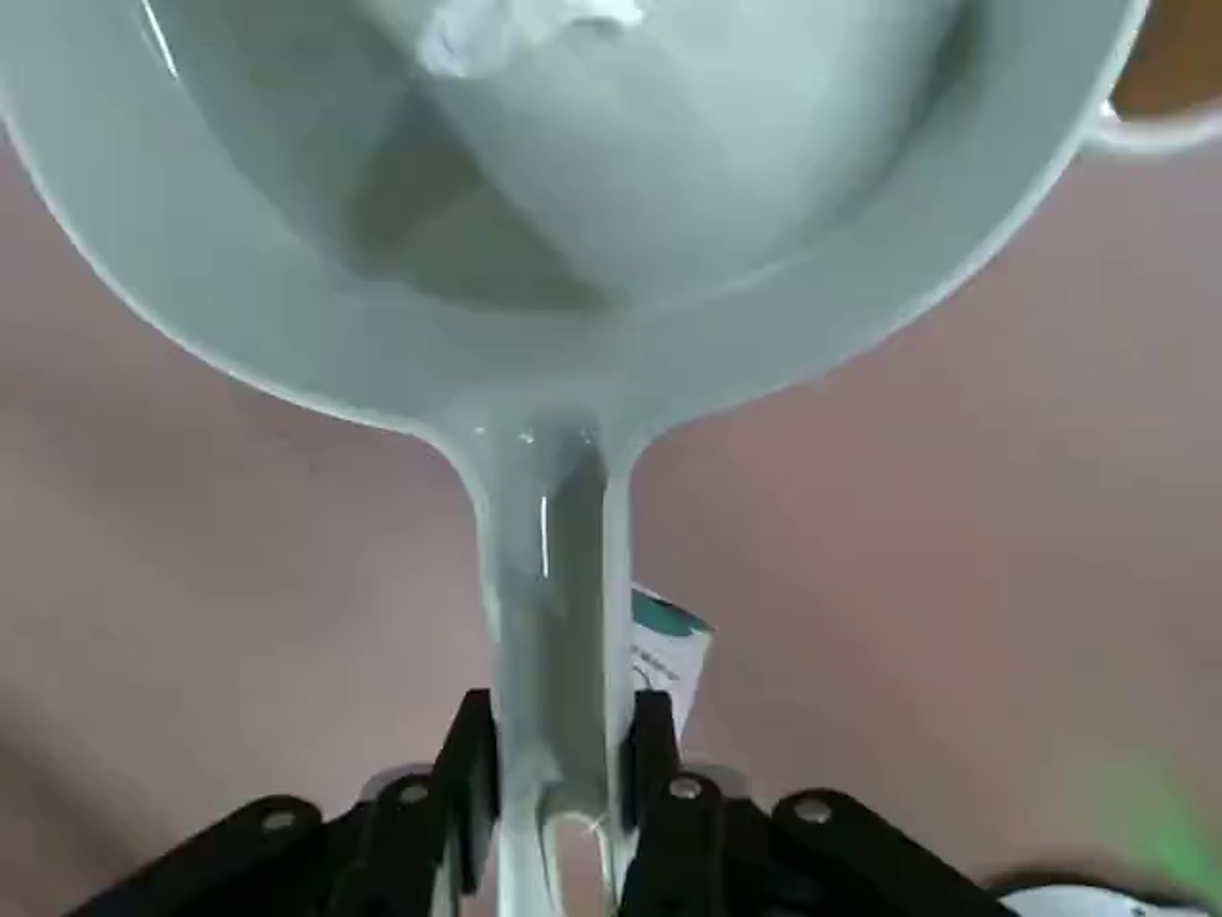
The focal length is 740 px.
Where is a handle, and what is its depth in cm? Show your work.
Position in the image: (548, 501)
Opposite edges: (493, 672), (629, 660)
Size in pixels = √((629 − 493)² + (672 − 660)²) = 137 px
True size ≈ 2.7 cm
Depth = focal length × true size / size in pixels = 740 × 2.7 / 137 = 14.6 cm
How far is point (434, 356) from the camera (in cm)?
17.4
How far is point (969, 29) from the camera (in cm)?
16.0
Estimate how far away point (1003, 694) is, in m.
0.45
